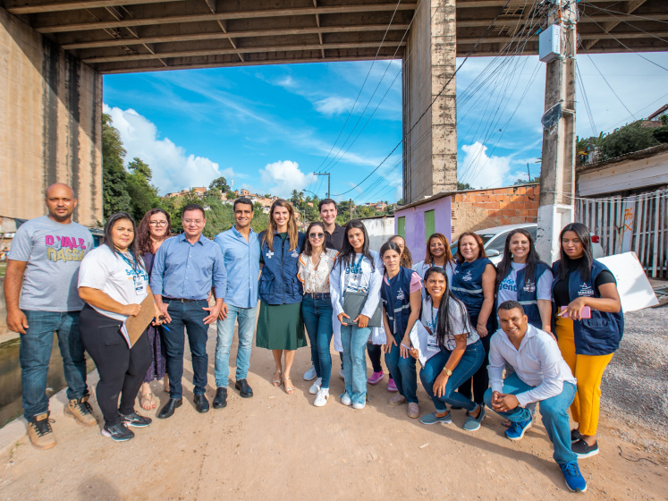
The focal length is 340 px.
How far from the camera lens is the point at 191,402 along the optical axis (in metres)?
3.45

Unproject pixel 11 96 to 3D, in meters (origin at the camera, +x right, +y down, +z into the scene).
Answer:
(-14.03, -6.70, 14.70)

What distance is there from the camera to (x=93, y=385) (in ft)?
12.1

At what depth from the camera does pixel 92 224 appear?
775 inches

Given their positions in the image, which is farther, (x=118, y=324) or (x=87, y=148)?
(x=87, y=148)

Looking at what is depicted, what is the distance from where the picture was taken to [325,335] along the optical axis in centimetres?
349

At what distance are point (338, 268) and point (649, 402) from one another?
10.2 feet

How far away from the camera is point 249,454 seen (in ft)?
8.48

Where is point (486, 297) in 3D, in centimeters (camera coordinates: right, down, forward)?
(137, 42, 306)

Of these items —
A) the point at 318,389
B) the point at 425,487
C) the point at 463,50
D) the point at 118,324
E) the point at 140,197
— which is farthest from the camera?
the point at 140,197

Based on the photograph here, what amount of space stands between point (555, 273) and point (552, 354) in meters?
0.79

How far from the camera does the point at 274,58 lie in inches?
746

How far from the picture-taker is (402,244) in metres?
4.07

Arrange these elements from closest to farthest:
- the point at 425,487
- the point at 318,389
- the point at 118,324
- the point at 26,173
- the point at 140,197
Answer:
1. the point at 425,487
2. the point at 118,324
3. the point at 318,389
4. the point at 26,173
5. the point at 140,197

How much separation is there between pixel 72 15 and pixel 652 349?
76.7 ft

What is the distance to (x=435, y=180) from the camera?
40.4 feet

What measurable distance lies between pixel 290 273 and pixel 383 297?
996mm

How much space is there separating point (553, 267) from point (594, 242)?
597 cm

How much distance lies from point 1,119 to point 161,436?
18.3 meters

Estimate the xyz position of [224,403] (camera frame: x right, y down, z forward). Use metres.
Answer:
(-1.08, 1.50, 3.33)

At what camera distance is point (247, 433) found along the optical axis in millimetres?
2883

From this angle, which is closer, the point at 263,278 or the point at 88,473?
the point at 88,473

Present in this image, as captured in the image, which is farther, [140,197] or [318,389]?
[140,197]
